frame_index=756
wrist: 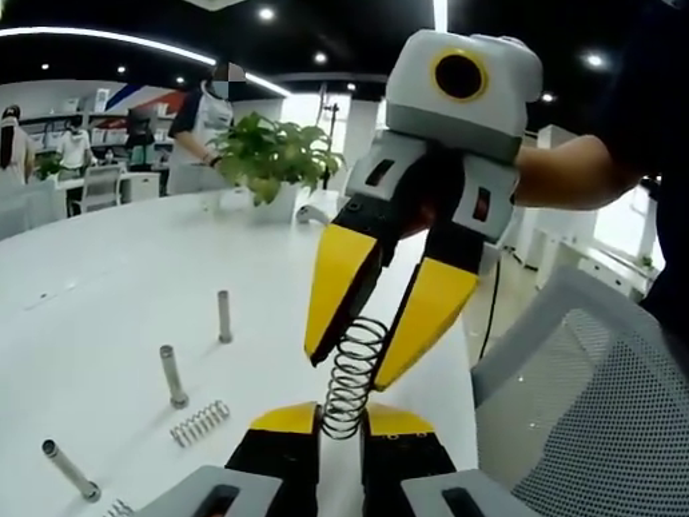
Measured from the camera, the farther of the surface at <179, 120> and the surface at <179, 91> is the surface at <179, 91>.
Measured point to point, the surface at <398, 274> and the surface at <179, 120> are 1308 millimetres apart.
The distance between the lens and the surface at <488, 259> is 103 millimetres.
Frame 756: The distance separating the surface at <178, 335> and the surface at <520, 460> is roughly 367 millimetres.
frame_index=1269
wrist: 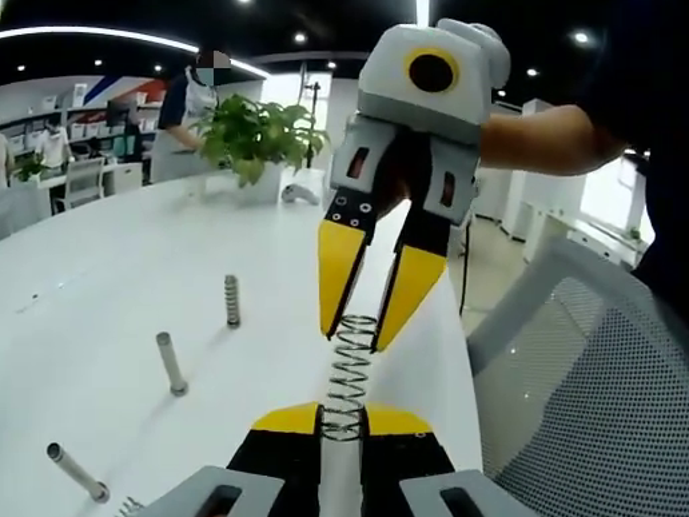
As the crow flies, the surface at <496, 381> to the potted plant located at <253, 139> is 772 millimetres.
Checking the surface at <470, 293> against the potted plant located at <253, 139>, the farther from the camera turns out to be the surface at <470, 293>.
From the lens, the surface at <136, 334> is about 231 millimetres away.
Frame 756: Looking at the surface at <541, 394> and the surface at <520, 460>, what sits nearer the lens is the surface at <520, 460>.
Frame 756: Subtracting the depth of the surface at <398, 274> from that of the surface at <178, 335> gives -284 millimetres.
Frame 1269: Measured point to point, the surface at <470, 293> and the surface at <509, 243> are 2487 millimetres apart.
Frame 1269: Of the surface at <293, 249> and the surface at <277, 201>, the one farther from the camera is the surface at <277, 201>.
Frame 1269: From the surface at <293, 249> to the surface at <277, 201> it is 412 millimetres.
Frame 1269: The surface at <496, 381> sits 259 millimetres from the camera.
